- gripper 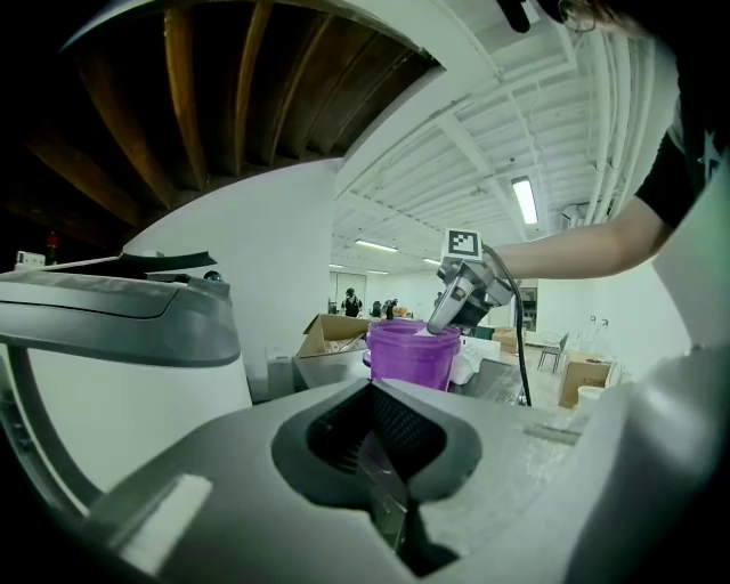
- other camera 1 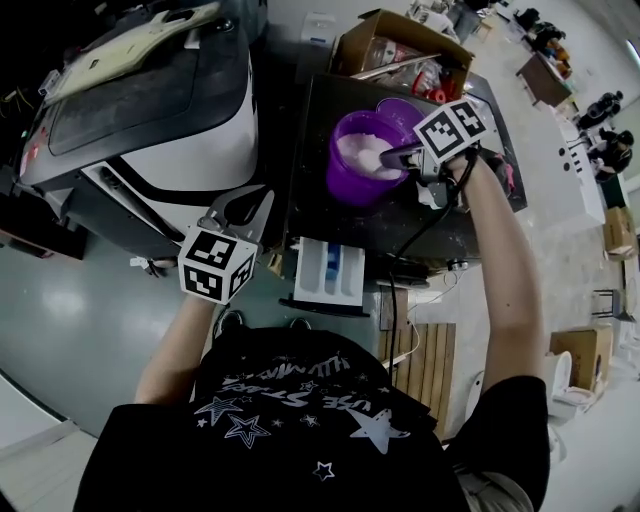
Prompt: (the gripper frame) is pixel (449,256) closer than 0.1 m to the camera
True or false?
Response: false

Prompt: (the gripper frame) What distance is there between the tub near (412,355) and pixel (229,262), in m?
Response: roughly 1.38 m

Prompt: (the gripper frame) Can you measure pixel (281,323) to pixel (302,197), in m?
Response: About 1.11 m apart.

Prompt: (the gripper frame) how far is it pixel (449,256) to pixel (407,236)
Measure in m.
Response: They're about 3.91 m apart.

